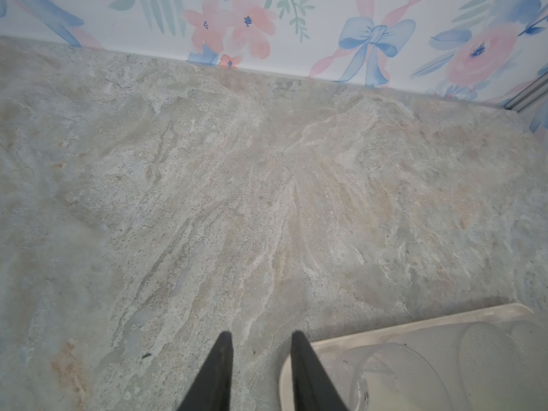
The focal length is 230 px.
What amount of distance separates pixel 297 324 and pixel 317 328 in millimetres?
25

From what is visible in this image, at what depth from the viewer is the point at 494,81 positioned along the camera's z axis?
0.60 meters

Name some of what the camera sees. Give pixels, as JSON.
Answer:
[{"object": "frosted glass", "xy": [403, 373]}]

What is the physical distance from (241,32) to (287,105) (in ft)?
0.45

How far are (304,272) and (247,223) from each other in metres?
0.09

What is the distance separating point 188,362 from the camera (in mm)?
212

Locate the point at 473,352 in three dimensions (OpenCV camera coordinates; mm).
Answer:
(154, 107, 183)

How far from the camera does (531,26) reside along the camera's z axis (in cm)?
49.7

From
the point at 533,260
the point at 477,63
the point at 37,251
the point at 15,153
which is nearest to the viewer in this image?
the point at 37,251

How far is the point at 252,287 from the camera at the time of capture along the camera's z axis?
258mm

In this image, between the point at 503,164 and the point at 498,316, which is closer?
the point at 498,316

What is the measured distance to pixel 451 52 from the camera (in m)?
0.51

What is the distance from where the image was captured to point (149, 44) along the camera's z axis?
378mm

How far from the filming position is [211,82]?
15.04 inches

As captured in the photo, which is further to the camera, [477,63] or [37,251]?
[477,63]

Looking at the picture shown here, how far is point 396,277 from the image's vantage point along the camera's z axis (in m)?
0.32

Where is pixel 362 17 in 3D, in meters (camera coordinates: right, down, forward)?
(0.153, -0.305, 0.415)

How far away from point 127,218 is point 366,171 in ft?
1.15
